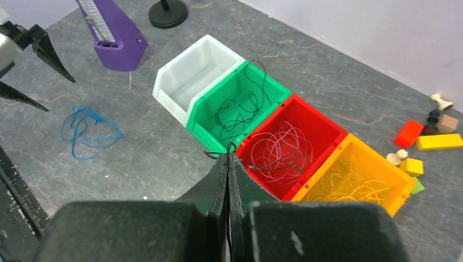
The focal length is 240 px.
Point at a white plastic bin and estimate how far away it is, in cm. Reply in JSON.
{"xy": [195, 71], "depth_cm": 56.3}
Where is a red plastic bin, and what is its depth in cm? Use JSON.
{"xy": [295, 114], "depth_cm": 45.4}
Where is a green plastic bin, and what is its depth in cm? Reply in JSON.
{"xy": [217, 129], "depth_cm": 50.5}
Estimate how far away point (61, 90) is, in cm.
59.5
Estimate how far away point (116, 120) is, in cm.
54.1
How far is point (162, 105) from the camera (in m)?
0.513
